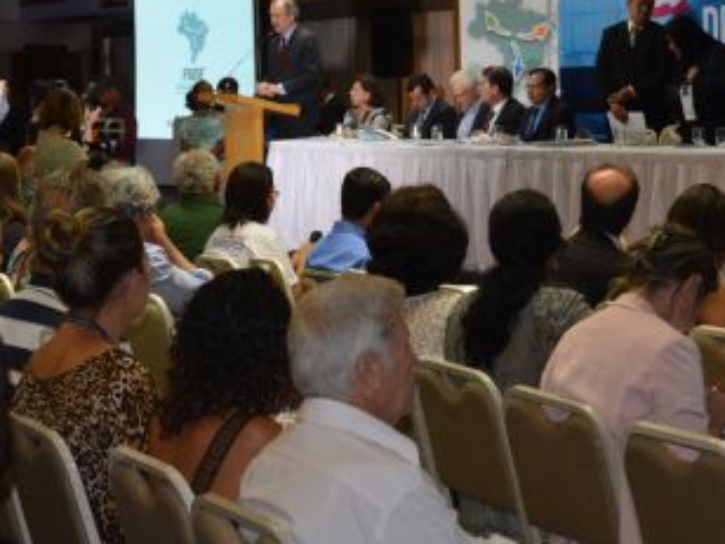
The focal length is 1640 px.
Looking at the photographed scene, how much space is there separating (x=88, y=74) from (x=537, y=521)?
18.1 metres

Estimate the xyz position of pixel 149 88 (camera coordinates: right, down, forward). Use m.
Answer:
(-2.22, -1.91, 17.02)

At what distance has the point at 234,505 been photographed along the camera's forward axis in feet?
7.89

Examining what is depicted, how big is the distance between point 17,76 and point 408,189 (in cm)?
1703

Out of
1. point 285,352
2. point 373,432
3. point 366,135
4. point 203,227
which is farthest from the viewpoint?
point 366,135

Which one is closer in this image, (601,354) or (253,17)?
(601,354)

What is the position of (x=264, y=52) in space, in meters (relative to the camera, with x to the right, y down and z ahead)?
(-0.93, -2.08, 15.55)

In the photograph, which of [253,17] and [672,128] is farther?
[253,17]

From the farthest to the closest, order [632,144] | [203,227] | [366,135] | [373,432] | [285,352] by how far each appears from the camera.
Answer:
[366,135]
[632,144]
[203,227]
[285,352]
[373,432]

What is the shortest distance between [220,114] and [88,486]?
32.7 ft

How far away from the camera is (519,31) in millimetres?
13123

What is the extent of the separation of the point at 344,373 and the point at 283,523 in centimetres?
34

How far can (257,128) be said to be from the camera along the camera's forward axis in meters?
11.9

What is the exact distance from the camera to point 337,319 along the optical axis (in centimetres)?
262

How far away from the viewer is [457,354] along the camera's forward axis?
413 centimetres

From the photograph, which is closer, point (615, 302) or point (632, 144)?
point (615, 302)

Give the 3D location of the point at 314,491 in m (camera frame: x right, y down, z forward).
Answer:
(-0.07, 0.31, 2.38)

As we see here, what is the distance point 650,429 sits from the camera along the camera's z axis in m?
2.95

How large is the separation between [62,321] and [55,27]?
18430 mm

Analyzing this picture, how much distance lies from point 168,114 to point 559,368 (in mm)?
13513

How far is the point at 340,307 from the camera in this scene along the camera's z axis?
264 centimetres

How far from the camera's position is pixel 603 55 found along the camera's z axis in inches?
378

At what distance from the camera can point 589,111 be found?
39.6 ft
